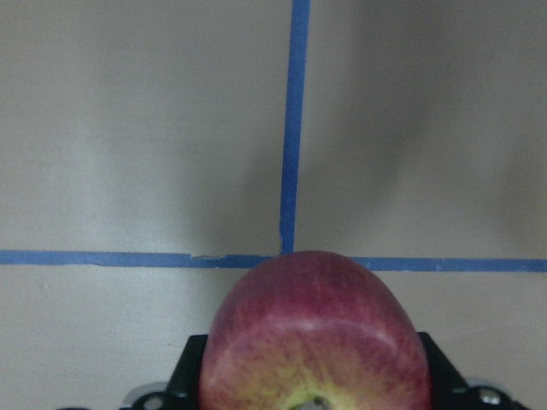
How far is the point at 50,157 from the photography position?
0.24 meters

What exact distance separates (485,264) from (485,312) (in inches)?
1.50

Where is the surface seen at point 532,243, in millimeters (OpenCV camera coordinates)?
(176, 25, 271)

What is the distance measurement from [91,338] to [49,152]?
130 mm

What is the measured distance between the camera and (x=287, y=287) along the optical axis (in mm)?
123

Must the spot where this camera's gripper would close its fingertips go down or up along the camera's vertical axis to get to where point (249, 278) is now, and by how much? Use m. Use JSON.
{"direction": "up", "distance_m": 0.032}

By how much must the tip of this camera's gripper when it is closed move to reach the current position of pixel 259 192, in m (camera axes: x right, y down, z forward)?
(-0.023, -0.066, 0.091)

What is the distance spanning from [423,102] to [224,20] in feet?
0.42

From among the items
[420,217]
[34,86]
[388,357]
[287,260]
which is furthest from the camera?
[420,217]

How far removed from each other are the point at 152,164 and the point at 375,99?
141 millimetres

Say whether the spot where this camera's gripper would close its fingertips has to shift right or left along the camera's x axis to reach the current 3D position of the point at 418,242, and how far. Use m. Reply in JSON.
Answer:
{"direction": "right", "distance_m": 0.083}

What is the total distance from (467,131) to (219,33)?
0.531ft

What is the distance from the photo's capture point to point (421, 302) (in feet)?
0.92

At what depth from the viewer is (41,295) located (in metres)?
0.26

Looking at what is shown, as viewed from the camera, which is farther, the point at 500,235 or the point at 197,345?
the point at 500,235

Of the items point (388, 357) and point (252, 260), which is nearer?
point (388, 357)

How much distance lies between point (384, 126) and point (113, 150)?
0.542 ft

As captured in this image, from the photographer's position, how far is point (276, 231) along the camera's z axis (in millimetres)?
259

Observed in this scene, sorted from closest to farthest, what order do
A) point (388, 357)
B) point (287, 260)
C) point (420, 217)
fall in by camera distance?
point (388, 357), point (287, 260), point (420, 217)

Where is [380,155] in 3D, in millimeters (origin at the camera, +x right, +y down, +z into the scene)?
(66, -32, 249)

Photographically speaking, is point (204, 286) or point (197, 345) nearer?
point (197, 345)

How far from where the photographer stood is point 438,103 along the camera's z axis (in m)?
0.24

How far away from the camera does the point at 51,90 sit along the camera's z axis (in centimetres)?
22.7

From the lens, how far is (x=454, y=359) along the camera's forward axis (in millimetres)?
295

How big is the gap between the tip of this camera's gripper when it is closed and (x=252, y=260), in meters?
0.11

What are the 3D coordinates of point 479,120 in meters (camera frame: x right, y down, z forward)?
(0.127, -0.054, 0.246)

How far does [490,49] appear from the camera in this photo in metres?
0.23
